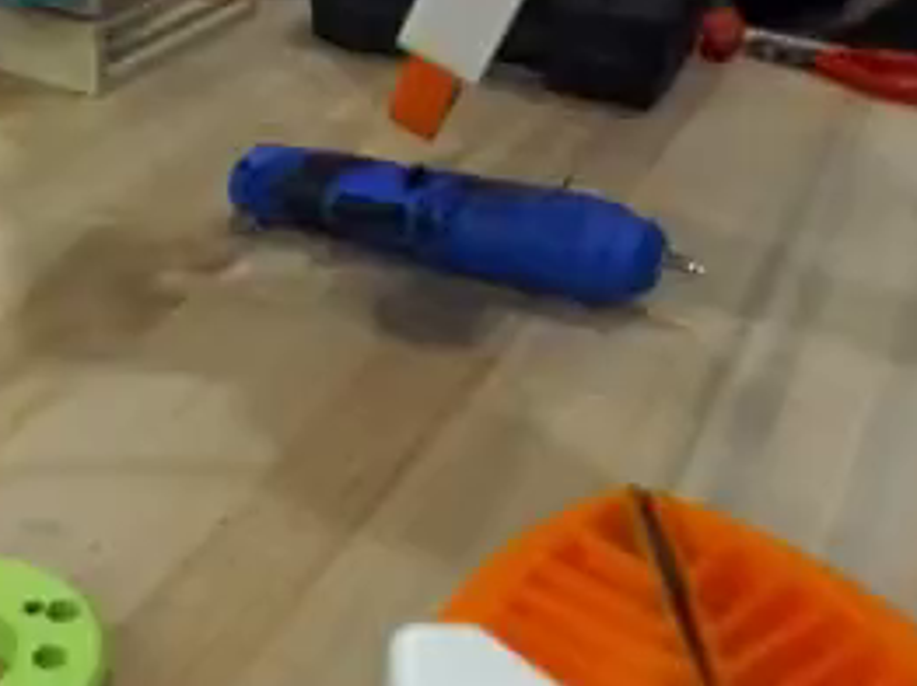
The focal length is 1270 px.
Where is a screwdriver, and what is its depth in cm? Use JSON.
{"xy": [537, 239], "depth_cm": 56.3}
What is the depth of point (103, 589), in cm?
42.0
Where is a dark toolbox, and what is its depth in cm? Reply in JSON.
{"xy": [600, 36], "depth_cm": 76.2}
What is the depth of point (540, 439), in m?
0.503
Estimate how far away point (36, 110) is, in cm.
72.9
